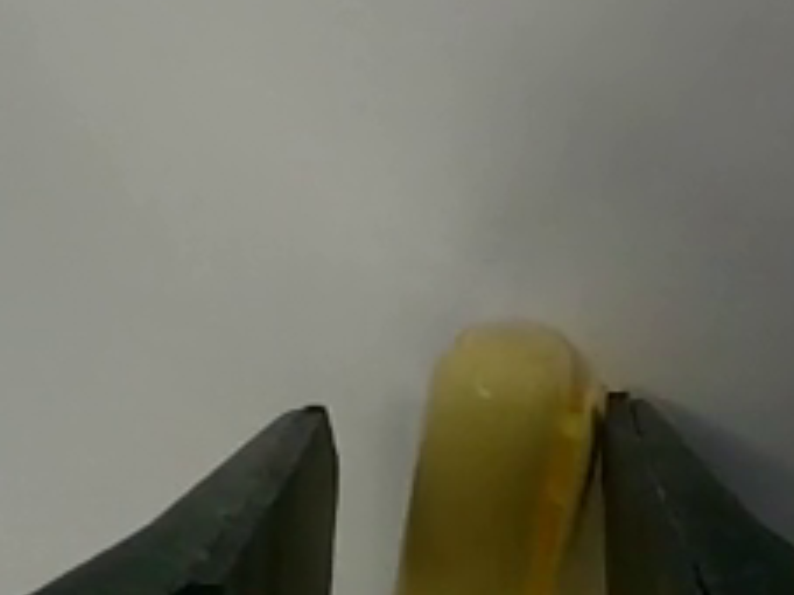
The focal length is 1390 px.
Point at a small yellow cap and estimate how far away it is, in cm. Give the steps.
Location: (515, 400)
Opposite edges: (410, 512), (565, 541)
Apparent size = sqrt((565 - 410)^2 + (541 - 512)^2) = 158 px
Real size ≈ 1.6 cm
Distance from the camera = focal length * real size / apparent size = 1390 * 1.6 / 158 = 14.1 cm
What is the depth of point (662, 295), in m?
0.142
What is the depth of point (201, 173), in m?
0.186
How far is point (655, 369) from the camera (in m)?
0.142
